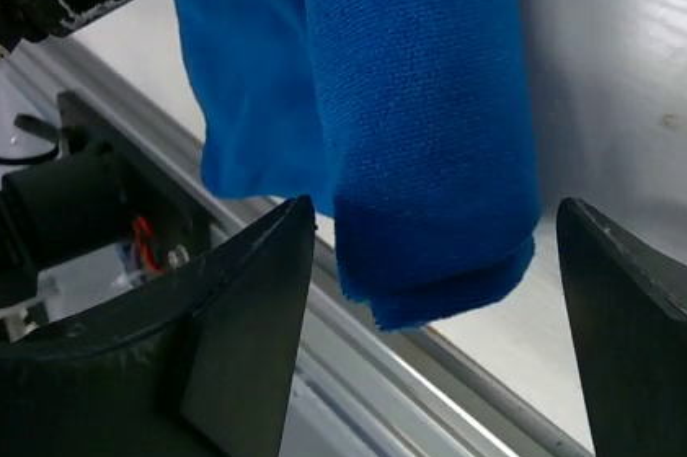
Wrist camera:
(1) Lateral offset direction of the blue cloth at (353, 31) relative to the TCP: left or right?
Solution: Left.
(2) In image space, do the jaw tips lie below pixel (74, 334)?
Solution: No.
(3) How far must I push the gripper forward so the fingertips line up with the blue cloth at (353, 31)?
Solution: 3.3 cm.
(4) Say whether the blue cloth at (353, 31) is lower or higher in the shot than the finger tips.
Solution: Higher.
